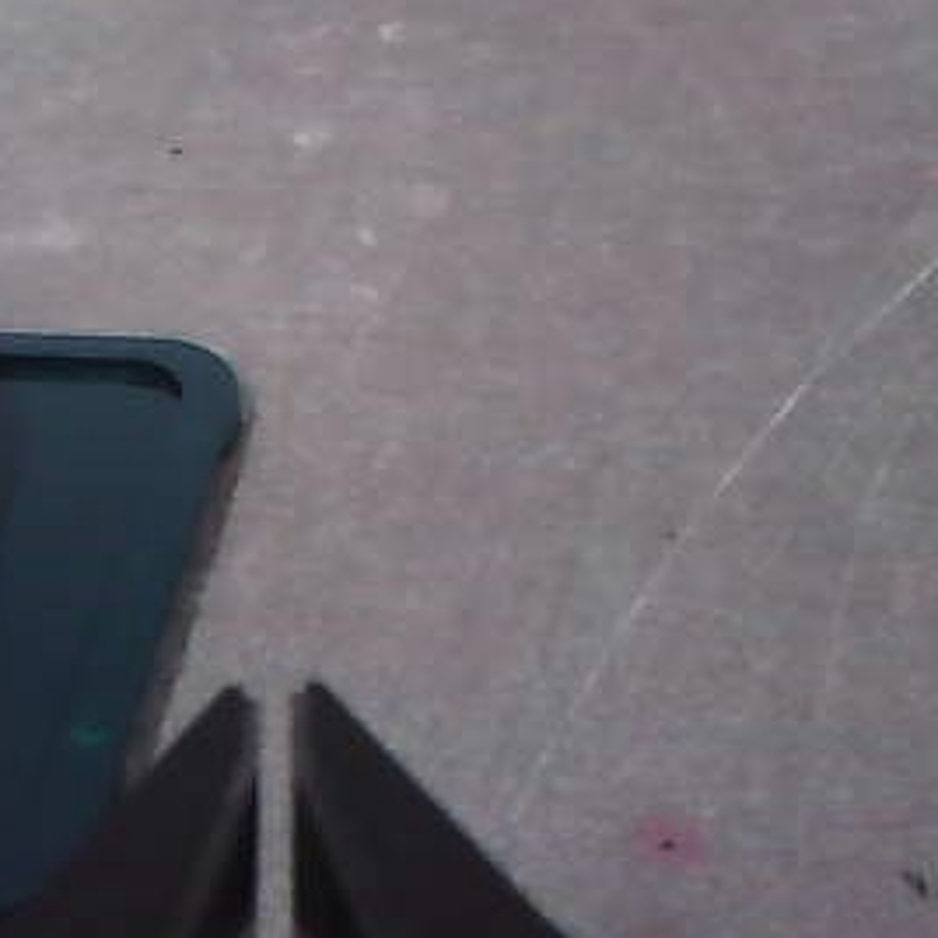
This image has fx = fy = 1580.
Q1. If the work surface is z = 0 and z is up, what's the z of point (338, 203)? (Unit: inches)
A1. 0.0 inches

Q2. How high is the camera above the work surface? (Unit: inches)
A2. 8.3 inches

